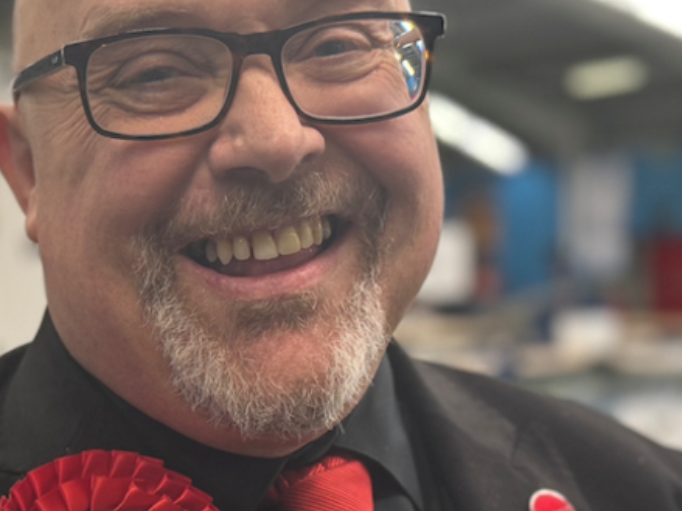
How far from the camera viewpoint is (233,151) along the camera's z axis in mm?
931

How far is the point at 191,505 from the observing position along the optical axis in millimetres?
949

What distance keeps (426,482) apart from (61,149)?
431 mm

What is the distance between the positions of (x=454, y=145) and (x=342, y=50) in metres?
28.7

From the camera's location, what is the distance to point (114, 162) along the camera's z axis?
941 mm

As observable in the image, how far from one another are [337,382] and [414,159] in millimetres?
172

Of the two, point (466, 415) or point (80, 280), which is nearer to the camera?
point (80, 280)

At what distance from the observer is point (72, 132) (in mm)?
963

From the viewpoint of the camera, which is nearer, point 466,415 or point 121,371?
point 121,371

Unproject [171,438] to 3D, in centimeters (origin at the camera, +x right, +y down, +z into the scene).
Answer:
(-12, 13, 100)

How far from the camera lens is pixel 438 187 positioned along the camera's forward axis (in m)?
1.05

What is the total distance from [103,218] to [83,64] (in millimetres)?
105

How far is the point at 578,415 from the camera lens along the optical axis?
4.24ft

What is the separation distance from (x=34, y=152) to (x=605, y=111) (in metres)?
28.1

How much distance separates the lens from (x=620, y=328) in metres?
18.9

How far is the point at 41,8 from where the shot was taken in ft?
3.28

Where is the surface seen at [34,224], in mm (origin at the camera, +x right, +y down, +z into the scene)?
(-230, -24, 1027)

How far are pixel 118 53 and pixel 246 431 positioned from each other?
272 mm

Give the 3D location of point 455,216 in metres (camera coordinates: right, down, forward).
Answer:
(2.44, -0.81, 31.14)

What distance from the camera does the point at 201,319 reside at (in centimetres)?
94

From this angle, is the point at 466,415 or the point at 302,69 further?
the point at 466,415
